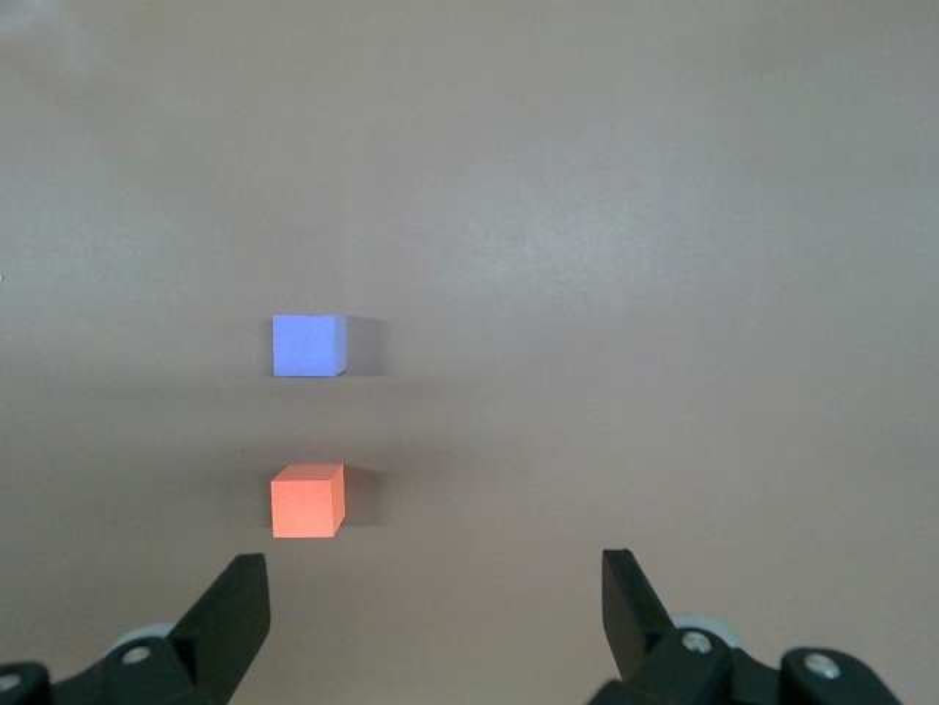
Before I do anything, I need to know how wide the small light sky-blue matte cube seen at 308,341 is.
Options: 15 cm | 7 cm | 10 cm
7 cm
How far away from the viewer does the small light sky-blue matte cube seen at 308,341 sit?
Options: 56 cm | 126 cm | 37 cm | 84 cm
56 cm
